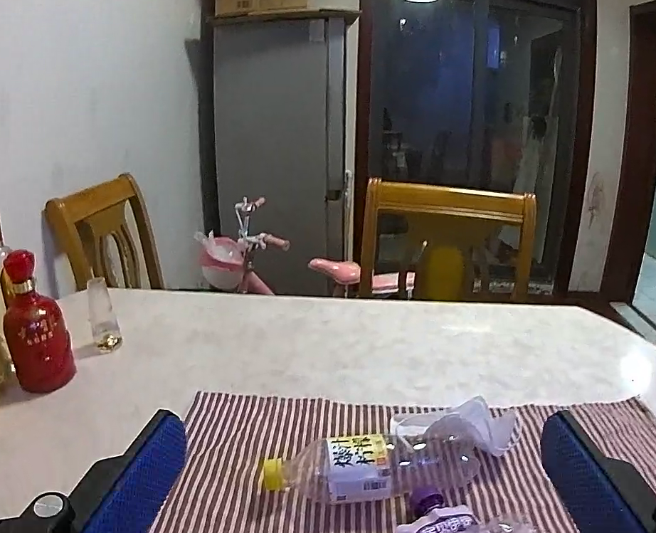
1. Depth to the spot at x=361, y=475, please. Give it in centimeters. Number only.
34.1
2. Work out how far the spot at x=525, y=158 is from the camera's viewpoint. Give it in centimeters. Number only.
266.6
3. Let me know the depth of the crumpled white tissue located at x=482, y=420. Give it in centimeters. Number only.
36.6
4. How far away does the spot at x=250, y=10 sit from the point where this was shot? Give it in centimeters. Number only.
162.4
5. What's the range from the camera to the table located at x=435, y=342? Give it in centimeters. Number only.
65.6
